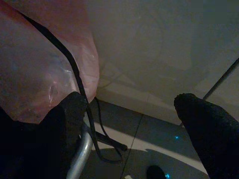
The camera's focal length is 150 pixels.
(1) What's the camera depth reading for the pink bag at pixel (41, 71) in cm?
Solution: 16.8 centimetres.
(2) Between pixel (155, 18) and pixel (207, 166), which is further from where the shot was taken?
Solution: Pixel (155, 18).
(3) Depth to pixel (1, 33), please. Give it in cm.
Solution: 13.3 centimetres.
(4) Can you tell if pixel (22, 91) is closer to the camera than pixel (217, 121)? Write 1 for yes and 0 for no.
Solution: 0
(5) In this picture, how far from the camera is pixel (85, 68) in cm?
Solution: 19.8 centimetres.
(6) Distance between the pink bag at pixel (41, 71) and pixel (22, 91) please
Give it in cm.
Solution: 2.9 centimetres.
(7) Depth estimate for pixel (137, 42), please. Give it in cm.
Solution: 29.0 centimetres.
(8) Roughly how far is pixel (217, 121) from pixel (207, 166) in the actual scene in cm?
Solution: 2.2 centimetres.
